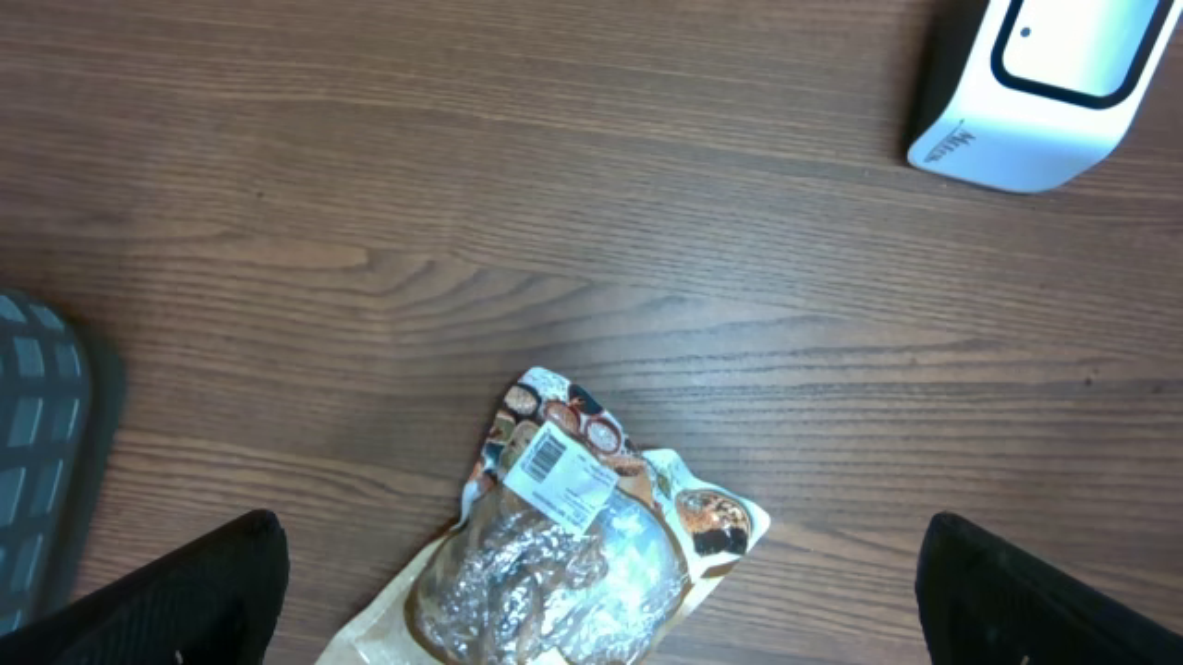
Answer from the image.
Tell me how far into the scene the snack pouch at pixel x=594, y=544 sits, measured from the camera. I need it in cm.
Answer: Approximately 30.1 centimeters.
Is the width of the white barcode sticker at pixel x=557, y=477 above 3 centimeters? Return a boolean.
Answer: True
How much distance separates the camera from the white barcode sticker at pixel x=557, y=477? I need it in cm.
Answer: Approximately 30.6 centimeters.
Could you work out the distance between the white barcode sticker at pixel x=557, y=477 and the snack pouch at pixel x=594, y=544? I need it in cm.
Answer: Approximately 3.8 centimeters.
